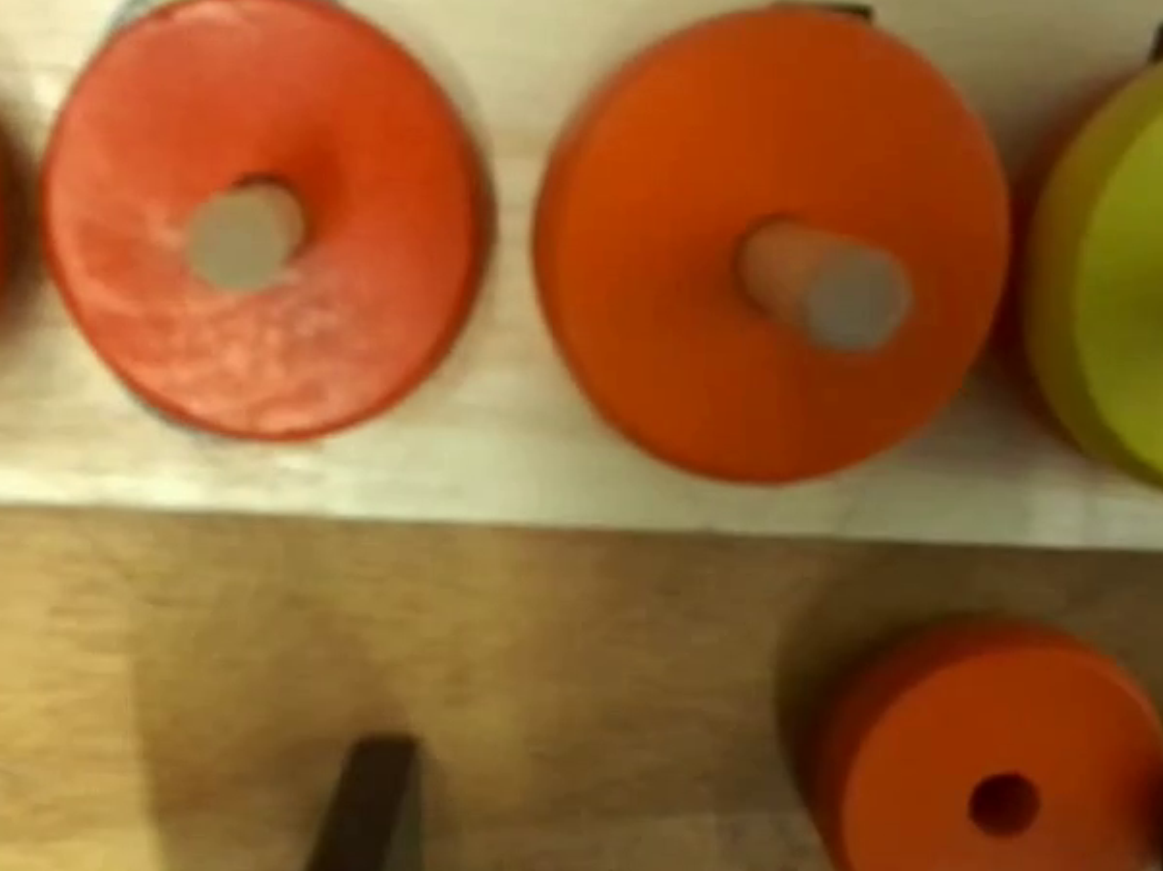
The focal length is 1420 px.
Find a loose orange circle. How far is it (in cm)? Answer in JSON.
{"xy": [936, 785], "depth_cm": 14.8}
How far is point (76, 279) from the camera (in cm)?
11.7
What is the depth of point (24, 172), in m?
0.124
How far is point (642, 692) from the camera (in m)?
0.155
